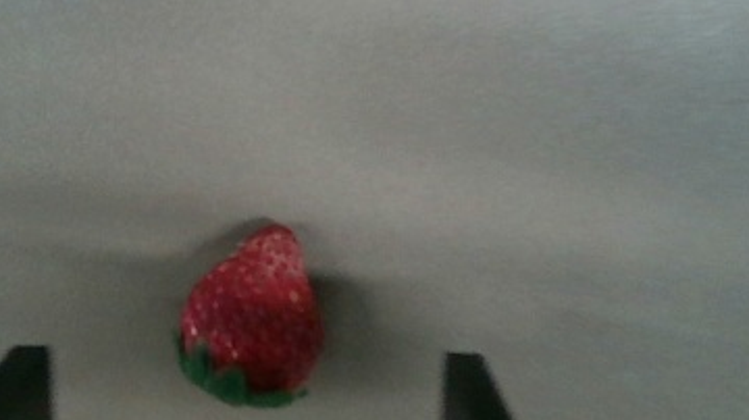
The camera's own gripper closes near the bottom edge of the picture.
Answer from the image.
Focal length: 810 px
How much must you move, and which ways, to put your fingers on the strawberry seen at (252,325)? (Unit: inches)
0.0 inches right / 0.6 inches up / 0.2 inches forward
